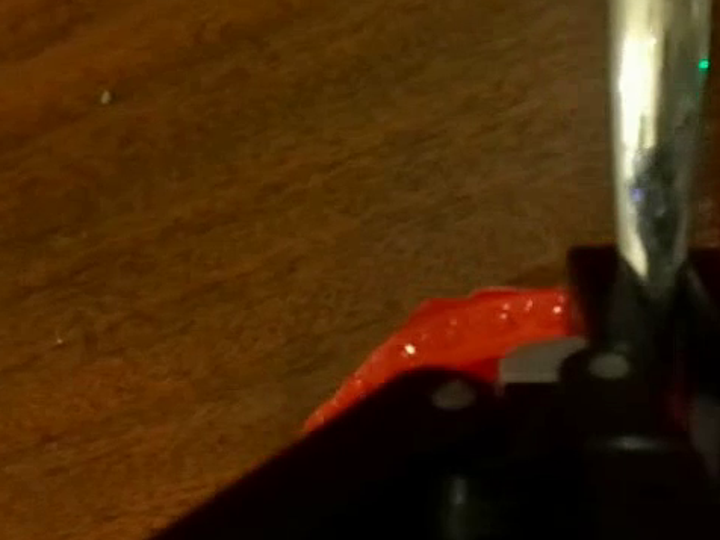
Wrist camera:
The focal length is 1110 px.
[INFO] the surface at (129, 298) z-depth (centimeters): 29
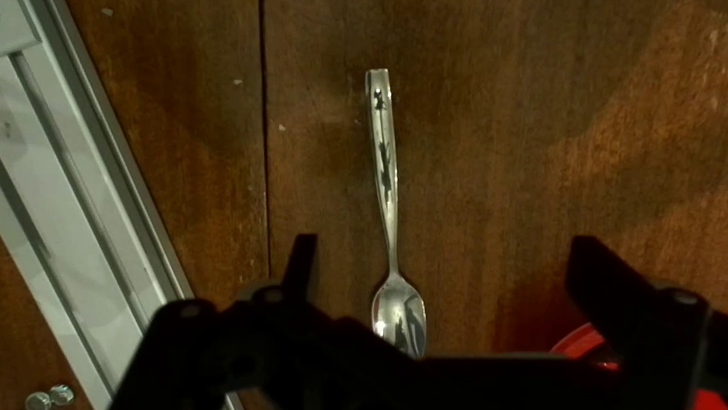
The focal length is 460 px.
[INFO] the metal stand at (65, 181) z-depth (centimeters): 27
